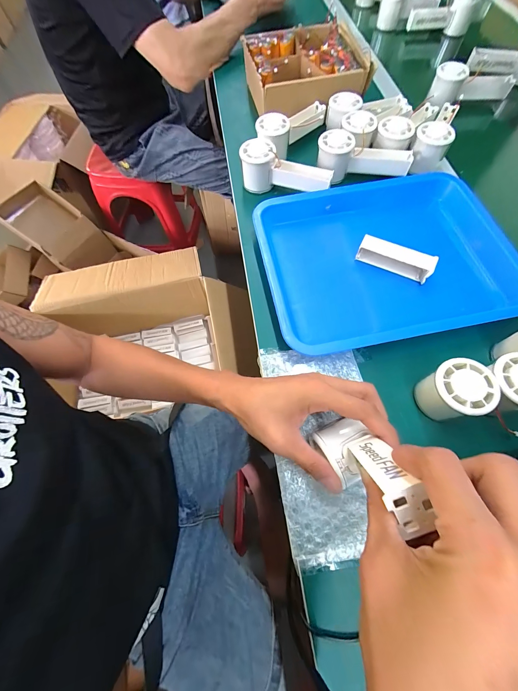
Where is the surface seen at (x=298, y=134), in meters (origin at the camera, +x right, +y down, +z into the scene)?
(0.075, -0.397, 0.515)

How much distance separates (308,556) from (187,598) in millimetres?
253

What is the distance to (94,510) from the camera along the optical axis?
27.9 cm

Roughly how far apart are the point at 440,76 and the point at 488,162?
1.000ft

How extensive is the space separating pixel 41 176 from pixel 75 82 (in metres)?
0.65

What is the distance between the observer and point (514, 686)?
3.42 inches

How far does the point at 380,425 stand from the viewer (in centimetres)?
23.3

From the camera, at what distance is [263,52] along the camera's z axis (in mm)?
545

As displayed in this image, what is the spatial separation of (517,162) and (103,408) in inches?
45.40

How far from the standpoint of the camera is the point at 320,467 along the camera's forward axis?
0.799ft

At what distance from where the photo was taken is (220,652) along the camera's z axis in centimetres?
38.9

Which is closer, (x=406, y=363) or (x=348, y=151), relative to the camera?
(x=406, y=363)

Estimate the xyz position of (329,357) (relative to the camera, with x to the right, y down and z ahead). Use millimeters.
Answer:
(89, 15, 343)

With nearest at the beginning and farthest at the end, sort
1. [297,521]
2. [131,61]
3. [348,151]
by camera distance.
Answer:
1. [297,521]
2. [348,151]
3. [131,61]

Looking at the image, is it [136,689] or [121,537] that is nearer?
[121,537]

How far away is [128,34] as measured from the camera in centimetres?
59.7

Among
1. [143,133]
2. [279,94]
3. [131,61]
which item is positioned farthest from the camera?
[143,133]

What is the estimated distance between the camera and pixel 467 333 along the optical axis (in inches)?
13.73

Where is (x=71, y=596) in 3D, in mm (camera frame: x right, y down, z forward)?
(-156, 209, 227)

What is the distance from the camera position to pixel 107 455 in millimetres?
326

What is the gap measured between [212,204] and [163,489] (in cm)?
104.2

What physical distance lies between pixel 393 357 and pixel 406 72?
3.260 ft

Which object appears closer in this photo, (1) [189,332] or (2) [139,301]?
(2) [139,301]
